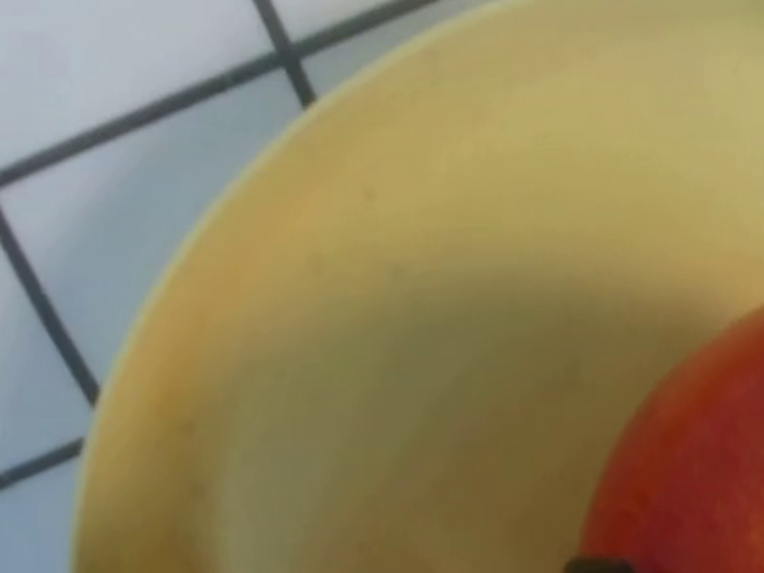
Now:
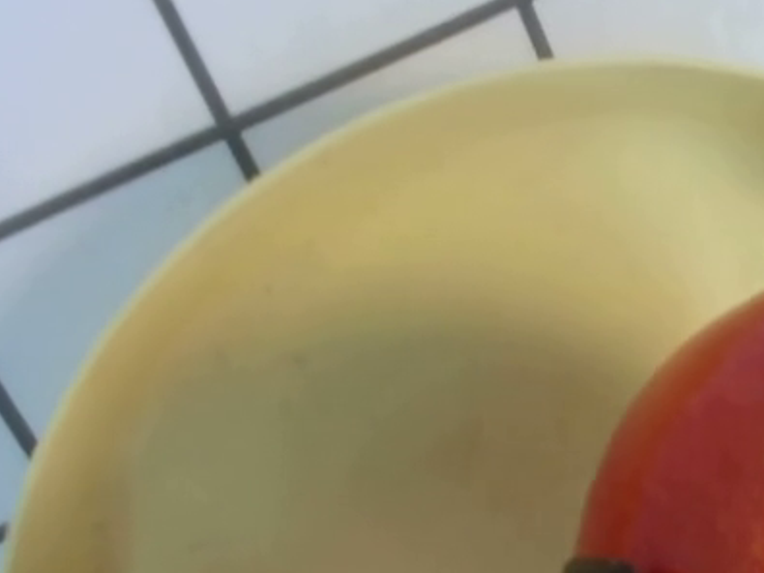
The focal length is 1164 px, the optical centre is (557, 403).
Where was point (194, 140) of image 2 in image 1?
[253, 66]
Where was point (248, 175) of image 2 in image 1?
[305, 103]
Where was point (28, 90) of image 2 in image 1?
[88, 9]
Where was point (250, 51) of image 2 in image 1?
out of view
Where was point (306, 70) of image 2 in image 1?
out of view
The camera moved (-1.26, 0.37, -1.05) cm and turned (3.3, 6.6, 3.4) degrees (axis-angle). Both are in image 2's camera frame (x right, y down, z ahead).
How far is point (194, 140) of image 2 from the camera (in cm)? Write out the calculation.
In image 1: (253, 66)
Lens distortion: small
Corrected for the turn = (253, 66) rotated by (-3.3, -6.6, -3.4) degrees = (92, 149)
Shift in x = 92 - 194 = -102 px
Pixels from centre = 92 - 557 = -465 px
Depth = (focal length * move right - pixels from centre * move ahead) / shift = (1164 * (-1.26) - (-465) * (-1.05)) / (-102) = (-1466.64 - 488.25) / (-102) = -1954.89 / (-102) = 19.2 cm
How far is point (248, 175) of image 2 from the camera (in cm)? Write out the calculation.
In image 1: (305, 103)
Lens distortion: small
Corrected for the turn = (305, 103) rotated by (-3.3, -6.6, -3.4) degrees = (149, 185)
Shift in x = 149 - 248 = -99 px
Pixels from centre = 149 - 557 = -408 px
Depth = (focal length * move right - pixels from centre * move ahead) / shift = (1164 * (-1.26) - (-408) * (-1.05)) / (-99) = (-1466.64 - 428.4) / (-99) = -1895.04 / (-99) = 19.1 cm
